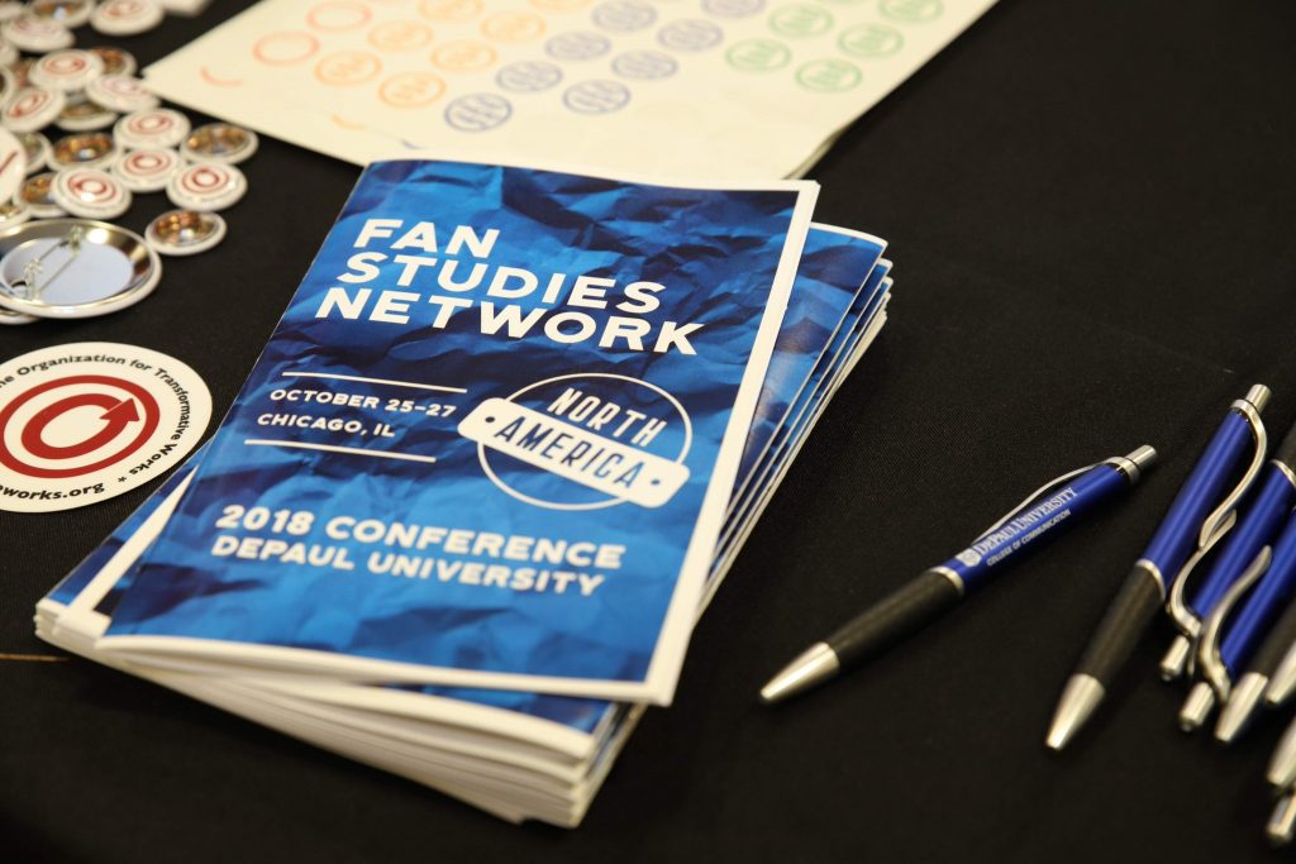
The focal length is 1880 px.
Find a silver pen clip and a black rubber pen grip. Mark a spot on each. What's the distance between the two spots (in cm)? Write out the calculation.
Silver pen clip: pixel (1186, 611), depth ≈ 49.8 cm
Black rubber pen grip: pixel (895, 617), depth ≈ 50.1 cm
Offset in the image plane ≈ 7.7 cm
Depth offset = 50.1 − 49.8 = 0.3 cm
Straight-line distance = √(offset in the image plane² + depth offset²) = √(7.7² + 0.3²) = 7.7 cm
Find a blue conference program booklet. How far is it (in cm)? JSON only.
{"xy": [484, 435], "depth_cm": 52.3}
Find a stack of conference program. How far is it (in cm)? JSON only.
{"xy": [457, 711], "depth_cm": 46.2}
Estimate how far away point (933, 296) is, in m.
0.62
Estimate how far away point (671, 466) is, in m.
0.51
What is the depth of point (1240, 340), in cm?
60.0
